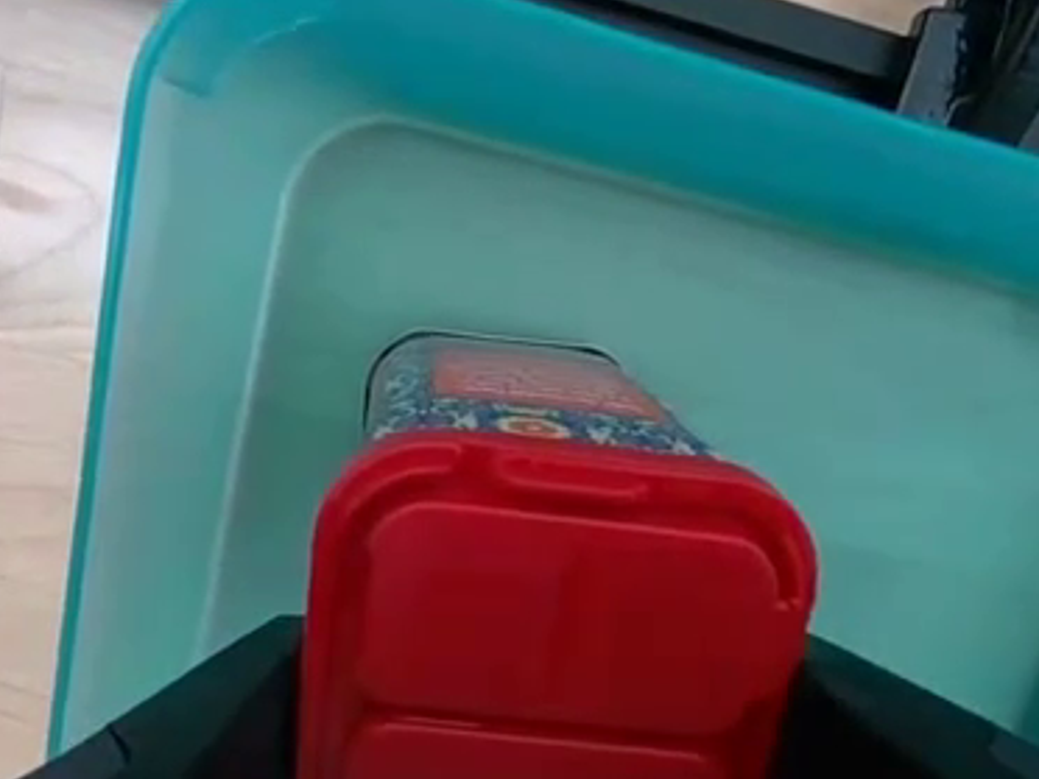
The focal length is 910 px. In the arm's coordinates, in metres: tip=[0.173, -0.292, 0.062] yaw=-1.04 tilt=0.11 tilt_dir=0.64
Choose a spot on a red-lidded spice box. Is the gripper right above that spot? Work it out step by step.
Red-lidded spice box: at (534, 718)
Spot straight below the gripper: (524, 646)
Offset right in the picture: about -0.001 m
Offset up in the picture: about 0.002 m
Picture right, in the arm's axes = (cos(yaw), sin(yaw)) = (cos(-1.04), sin(-1.04)) = (0.506, -0.862)
Picture up, in the arm's axes = (-sin(yaw), cos(yaw)) = (0.862, 0.506)
Move = offset right * picture right + offset up * picture up = -0.001 * (0.506, -0.862) + 0.002 * (0.862, 0.506) = (0.001, 0.002) m
Target = tip + move = (0.173, -0.292) + (0.001, 0.002) = (0.174, -0.290) m
Length of the move = sqrt(0.001^2 + 0.002^2) = 0.002 m
Lined up (within 0.02 m)? 0.002 < 0.02, so yes
